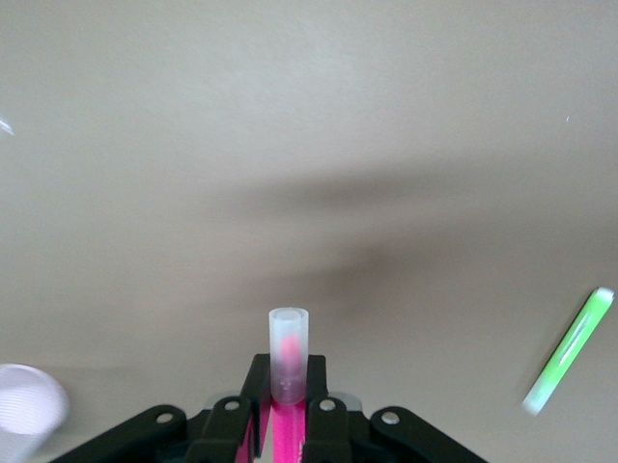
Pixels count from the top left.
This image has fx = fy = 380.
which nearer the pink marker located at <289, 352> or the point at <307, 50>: pink marker located at <289, 352>
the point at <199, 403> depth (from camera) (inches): 15
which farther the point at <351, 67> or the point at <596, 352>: point at <596, 352>
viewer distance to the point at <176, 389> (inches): 15
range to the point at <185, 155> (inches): 12
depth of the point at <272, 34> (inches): 11
